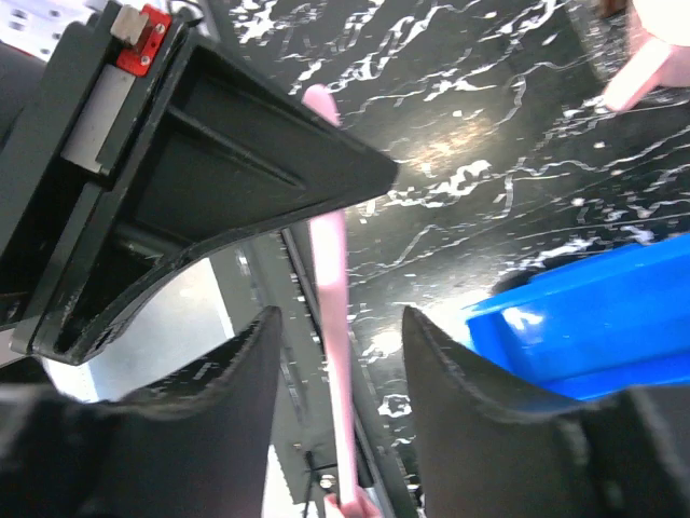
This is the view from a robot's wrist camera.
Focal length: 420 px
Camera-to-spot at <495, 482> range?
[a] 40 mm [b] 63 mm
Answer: b
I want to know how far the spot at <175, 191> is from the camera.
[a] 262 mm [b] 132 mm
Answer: b
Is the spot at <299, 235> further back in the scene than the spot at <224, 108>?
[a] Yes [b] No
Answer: a
